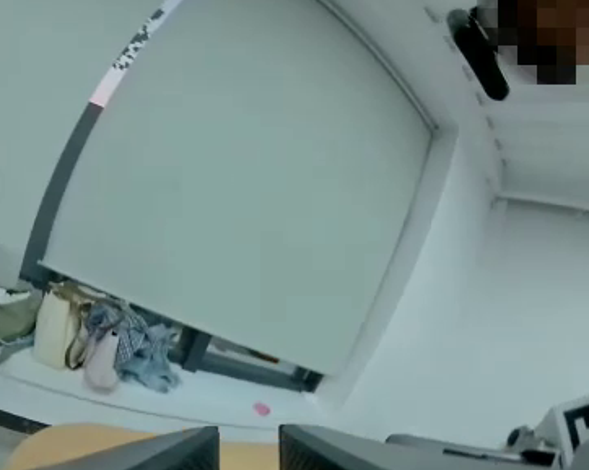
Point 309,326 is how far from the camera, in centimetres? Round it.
roughly 128 cm
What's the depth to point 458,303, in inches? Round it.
roughly 72 in
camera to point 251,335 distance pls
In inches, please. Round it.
roughly 44 in
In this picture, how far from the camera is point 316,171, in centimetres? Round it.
roughly 125 cm
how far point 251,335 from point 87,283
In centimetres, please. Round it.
roughly 80 cm
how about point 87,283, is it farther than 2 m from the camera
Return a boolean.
false
